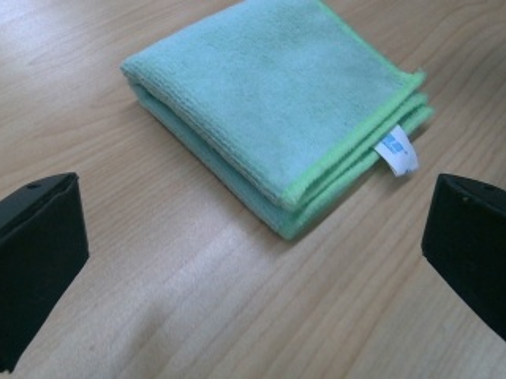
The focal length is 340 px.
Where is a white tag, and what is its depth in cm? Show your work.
Pixel: (394, 147)
Opposite edges: (386, 136), (413, 171)
Size in pixels = √((413 - 386)² + (171 - 136)²) = 44 px
Physical size ≈ 2.2 cm
Depth = focal length · physical size / size in pixels = 340 · 2.2 / 44 = 17.0 cm
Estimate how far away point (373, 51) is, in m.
0.199
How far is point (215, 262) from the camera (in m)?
0.151
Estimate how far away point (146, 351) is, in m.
0.131
